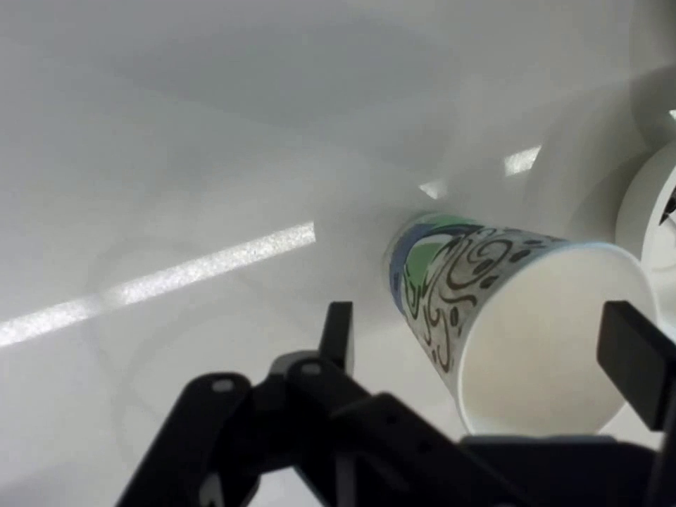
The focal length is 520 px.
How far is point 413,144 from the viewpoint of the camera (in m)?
0.26

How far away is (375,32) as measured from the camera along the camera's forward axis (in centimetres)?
23.8

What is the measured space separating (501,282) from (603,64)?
18.0 centimetres

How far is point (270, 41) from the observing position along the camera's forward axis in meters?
0.23

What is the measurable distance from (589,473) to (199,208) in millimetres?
199

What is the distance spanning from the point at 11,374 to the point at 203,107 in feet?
0.48

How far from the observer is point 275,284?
0.26 m

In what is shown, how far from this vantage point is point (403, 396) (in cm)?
30.2

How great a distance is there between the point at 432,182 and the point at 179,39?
0.438ft

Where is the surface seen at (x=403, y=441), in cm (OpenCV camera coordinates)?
(1.1, 3.2, 8.6)

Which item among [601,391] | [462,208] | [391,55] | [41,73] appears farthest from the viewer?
[462,208]

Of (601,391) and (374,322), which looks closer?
(601,391)

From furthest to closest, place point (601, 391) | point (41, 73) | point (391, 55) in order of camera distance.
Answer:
point (391, 55) → point (41, 73) → point (601, 391)

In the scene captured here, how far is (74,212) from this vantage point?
231 mm

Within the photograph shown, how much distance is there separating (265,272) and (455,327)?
115 millimetres

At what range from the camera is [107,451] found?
26.7 centimetres

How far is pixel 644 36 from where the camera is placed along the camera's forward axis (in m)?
0.27

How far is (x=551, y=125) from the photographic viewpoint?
273mm

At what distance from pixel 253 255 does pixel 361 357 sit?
3.32 inches

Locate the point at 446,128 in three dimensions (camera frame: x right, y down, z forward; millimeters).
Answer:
(55, -64, 259)

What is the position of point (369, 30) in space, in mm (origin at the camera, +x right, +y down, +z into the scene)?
(15, -102, 237)

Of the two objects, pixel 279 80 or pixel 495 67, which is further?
pixel 495 67

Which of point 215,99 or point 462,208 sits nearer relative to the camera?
point 215,99
